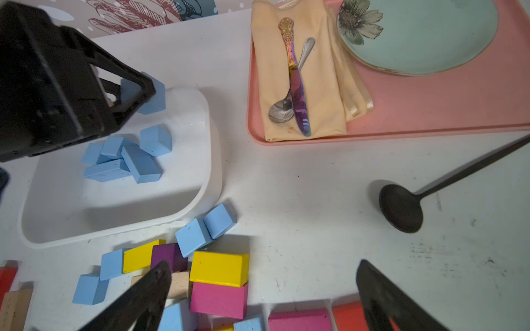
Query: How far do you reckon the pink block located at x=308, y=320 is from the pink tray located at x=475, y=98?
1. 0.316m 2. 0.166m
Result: 1
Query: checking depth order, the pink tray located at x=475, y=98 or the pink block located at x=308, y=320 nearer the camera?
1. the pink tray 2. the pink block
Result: 2
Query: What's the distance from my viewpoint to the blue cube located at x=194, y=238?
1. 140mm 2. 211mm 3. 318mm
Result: 2
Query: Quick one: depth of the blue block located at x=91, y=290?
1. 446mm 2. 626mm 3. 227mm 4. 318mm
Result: 3
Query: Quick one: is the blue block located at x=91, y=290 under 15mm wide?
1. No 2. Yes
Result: 1
